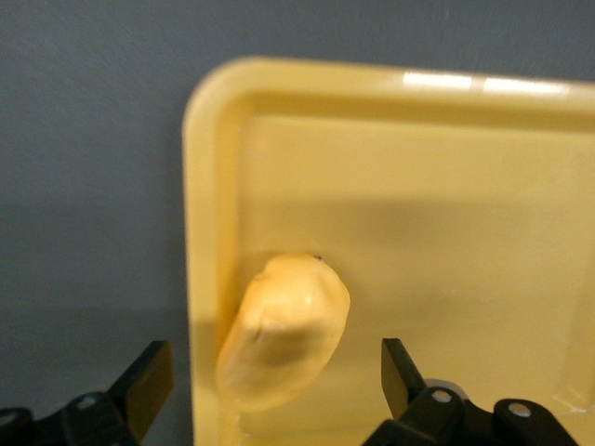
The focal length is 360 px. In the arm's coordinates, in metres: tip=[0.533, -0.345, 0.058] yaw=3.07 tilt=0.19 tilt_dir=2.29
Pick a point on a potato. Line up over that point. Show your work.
Potato: pixel (284, 331)
Where the gripper would land: (274, 339)
Gap right in the image ≈ 0.005 m
Gap up in the image ≈ 0.004 m
Image right, in the arm's axes = (cos(yaw), sin(yaw)) = (cos(3.07), sin(3.07)) = (-0.997, 0.072)
Image up, in the arm's axes = (-sin(yaw), cos(yaw)) = (-0.072, -0.997)
Move = gap right * image right + gap up * image up = 0.005 * (-0.997, 0.072) + 0.004 * (-0.072, -0.997) = (-0.005, -0.004) m
New position = tip + move = (0.533, -0.345) + (-0.005, -0.004) = (0.528, -0.349) m
Length of the move = sqrt((-0.005)^2 + (-0.004)^2) = 0.006 m
Lined up already (within 0.02 m)? 0.006 < 0.02, so yes
